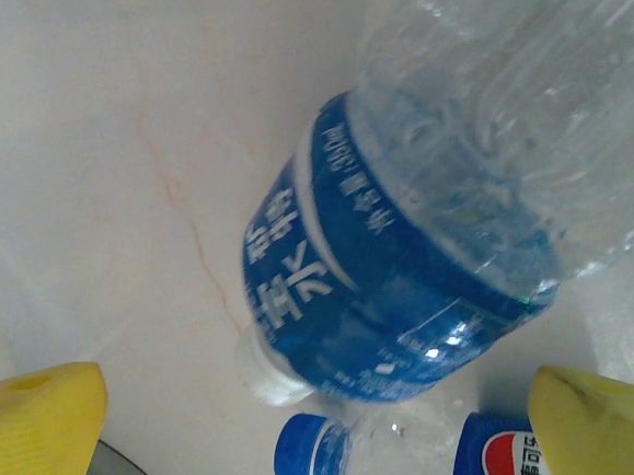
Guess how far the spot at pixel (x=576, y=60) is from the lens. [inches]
3.9 inches
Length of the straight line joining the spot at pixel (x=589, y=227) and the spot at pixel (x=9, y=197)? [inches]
10.0 inches
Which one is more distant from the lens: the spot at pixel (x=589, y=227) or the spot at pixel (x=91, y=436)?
The spot at pixel (x=589, y=227)
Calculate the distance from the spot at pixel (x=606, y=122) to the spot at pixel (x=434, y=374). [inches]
2.9 inches
